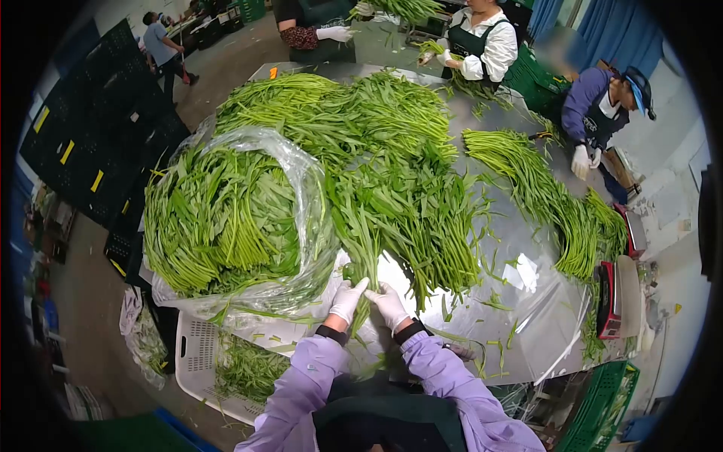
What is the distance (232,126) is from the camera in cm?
64.7

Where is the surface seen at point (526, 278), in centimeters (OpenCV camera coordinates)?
(51.3, 17.7, 58.7)

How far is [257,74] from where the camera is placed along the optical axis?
1.064 metres

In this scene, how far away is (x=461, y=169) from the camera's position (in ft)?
2.423

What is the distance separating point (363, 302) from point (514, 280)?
46.5 centimetres

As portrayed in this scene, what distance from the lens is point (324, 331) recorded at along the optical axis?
419 mm

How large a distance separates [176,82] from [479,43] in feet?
11.874

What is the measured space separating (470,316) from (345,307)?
353 mm

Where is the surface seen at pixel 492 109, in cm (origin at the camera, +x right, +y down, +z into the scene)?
(63.0, -56.0, 91.4)

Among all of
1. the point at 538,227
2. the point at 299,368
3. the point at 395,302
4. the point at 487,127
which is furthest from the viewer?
the point at 487,127

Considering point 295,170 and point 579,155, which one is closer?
point 295,170

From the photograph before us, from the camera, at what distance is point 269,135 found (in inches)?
21.82

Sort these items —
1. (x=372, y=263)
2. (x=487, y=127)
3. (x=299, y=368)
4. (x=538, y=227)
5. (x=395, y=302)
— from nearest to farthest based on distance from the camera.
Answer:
(x=299, y=368) < (x=395, y=302) < (x=372, y=263) < (x=538, y=227) < (x=487, y=127)

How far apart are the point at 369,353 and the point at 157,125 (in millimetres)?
2002

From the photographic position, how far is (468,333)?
0.531 meters

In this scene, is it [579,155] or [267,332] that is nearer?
[267,332]

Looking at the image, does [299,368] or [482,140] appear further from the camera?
[482,140]

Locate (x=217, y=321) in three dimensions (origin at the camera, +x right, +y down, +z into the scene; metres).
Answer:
(-0.402, 0.269, 0.499)

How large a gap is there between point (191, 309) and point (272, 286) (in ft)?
0.994

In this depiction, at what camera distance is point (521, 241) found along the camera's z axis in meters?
0.643

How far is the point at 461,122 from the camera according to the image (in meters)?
0.875

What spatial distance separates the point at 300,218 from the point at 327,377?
350mm

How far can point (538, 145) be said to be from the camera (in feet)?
2.681
